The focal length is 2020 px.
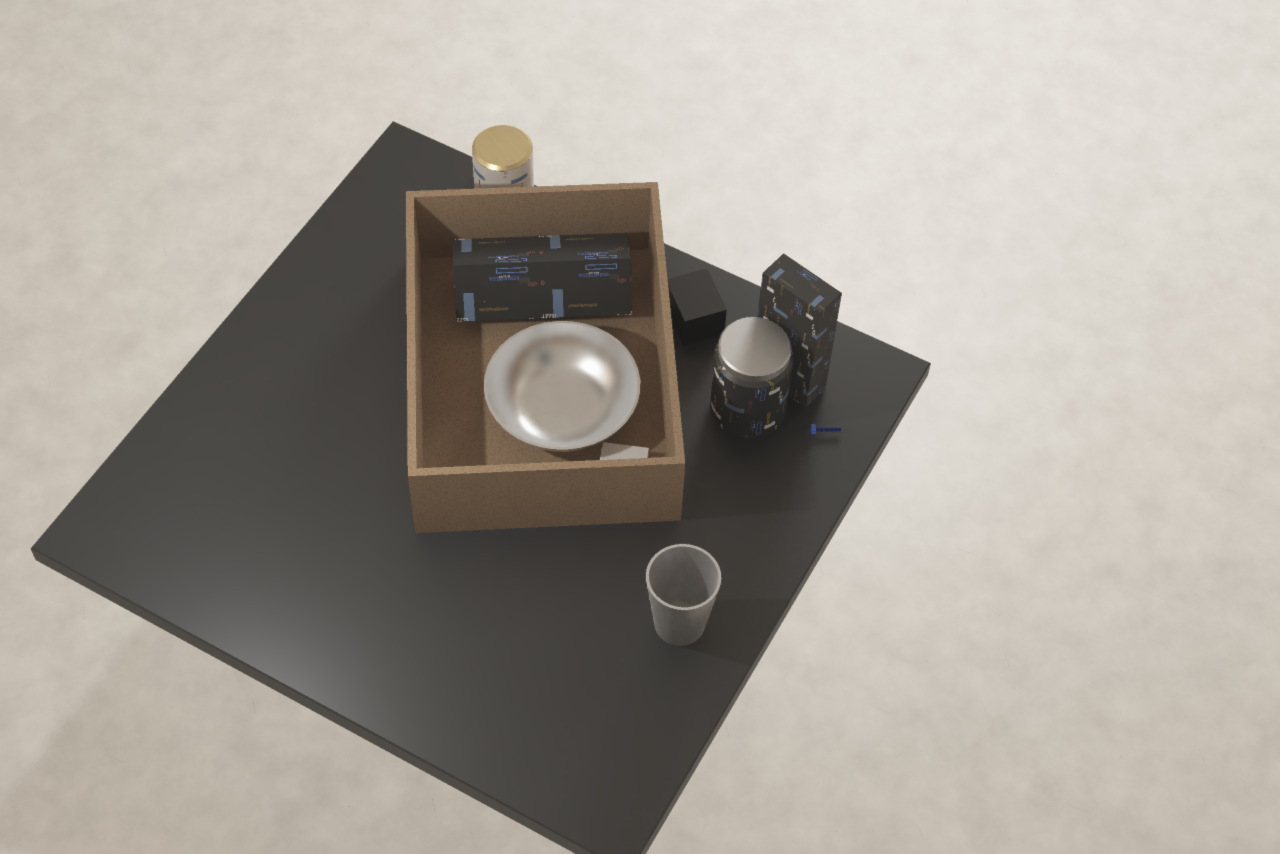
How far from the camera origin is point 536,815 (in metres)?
2.097

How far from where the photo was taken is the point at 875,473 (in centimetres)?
337.6

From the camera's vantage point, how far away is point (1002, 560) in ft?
10.790

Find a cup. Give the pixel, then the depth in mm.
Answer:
[682,587], 2215 mm

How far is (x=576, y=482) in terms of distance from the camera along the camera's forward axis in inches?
87.22

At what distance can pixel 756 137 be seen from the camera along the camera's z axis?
3.783m

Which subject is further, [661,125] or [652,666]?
[661,125]

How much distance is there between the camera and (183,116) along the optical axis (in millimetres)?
3779

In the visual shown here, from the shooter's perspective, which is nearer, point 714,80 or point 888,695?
point 888,695

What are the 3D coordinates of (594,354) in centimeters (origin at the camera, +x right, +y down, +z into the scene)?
(-5.4, -8.6, 239.1)

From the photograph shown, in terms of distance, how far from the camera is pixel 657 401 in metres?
2.384

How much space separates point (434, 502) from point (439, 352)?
0.254 m

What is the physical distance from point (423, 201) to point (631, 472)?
17.69 inches

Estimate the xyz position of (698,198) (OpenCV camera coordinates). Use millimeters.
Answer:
(107, -417, 3698)

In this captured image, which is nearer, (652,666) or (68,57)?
(652,666)

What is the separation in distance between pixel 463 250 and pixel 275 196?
53.95 inches

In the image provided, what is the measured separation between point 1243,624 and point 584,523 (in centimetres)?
141.0

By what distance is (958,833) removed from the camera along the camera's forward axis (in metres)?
3.026
